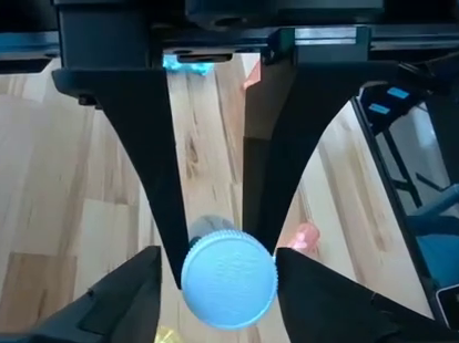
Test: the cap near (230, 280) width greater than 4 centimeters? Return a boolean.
False
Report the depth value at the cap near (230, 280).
Around 3.8 inches
